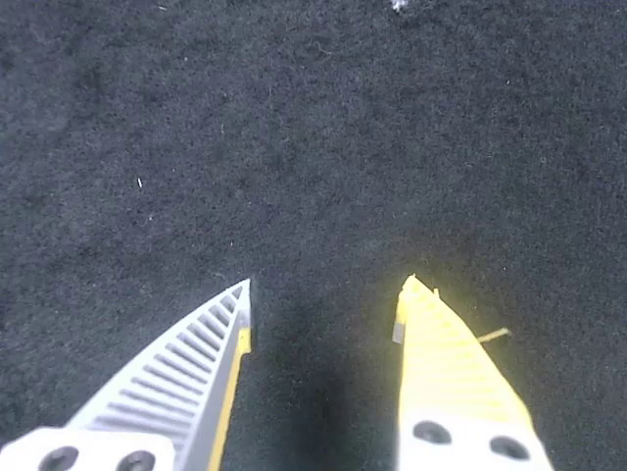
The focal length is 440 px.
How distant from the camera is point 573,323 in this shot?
7.03 inches

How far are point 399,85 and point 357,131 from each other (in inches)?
1.03

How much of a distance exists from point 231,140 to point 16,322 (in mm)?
92

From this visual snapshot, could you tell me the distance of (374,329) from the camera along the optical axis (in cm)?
16.4

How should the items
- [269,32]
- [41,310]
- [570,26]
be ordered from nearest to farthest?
[41,310]
[269,32]
[570,26]

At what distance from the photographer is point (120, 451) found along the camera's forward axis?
66 millimetres

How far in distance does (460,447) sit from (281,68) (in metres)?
0.139

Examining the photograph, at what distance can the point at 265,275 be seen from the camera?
0.159m

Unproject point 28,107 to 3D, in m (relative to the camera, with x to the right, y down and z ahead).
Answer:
(-0.092, -0.041, 0.150)

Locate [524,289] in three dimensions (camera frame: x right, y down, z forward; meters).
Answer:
(0.087, 0.024, 0.177)

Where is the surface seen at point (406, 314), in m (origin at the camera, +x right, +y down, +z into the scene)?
(0.027, 0.022, 0.116)

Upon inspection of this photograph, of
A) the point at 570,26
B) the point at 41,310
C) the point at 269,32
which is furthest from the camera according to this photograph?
the point at 570,26

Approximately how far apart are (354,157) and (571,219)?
95 mm

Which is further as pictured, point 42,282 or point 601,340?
point 601,340

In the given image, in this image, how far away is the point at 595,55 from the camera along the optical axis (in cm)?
19.4

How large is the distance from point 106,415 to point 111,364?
7.7 cm

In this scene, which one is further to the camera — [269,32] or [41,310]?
[269,32]

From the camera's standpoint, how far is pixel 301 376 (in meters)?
0.158

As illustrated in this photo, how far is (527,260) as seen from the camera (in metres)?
0.178

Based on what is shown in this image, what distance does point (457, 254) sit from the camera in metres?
0.173

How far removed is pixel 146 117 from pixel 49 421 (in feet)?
0.343

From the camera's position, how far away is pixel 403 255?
6.66 inches
